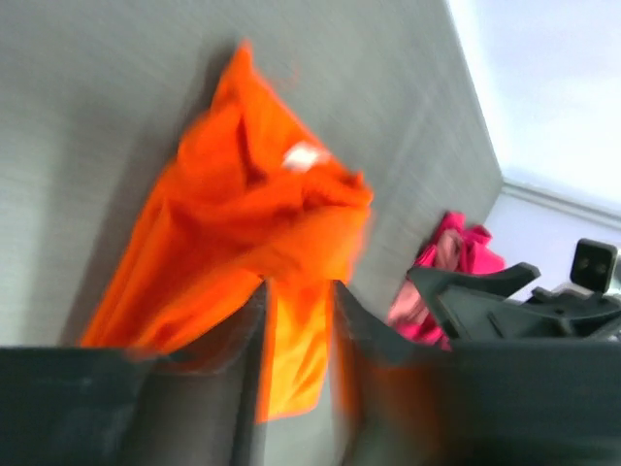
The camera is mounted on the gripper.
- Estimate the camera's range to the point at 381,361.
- Approximately 6 cm.
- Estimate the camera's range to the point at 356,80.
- Approximately 30 cm.
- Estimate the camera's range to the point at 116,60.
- Approximately 17 cm.
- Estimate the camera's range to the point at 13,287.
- Approximately 17 cm.
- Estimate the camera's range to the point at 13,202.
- Approximately 16 cm.
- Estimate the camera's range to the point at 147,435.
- Approximately 4 cm.
